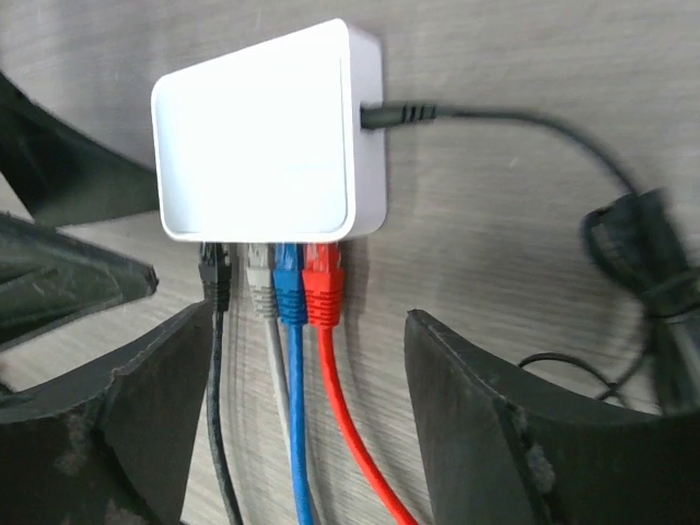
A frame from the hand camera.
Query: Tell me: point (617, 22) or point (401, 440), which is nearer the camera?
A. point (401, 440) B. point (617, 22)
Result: B
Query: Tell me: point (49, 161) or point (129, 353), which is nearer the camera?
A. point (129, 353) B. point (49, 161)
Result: A
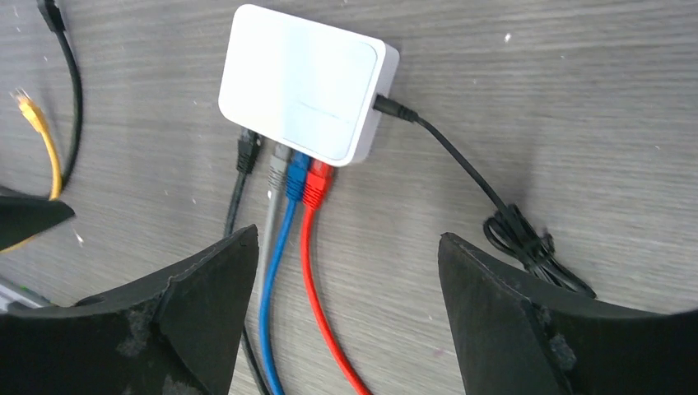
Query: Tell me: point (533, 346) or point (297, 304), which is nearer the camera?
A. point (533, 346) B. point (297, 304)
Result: A
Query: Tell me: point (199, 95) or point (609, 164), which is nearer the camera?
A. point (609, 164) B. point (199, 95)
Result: A
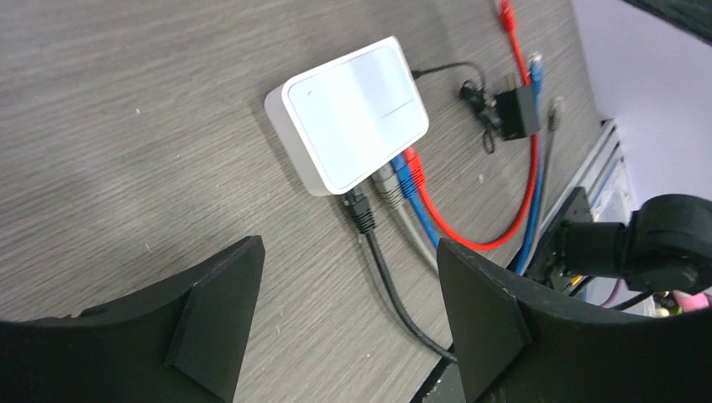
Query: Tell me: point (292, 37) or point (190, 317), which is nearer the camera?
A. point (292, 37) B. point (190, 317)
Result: B
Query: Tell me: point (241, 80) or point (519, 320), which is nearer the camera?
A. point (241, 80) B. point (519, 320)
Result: B
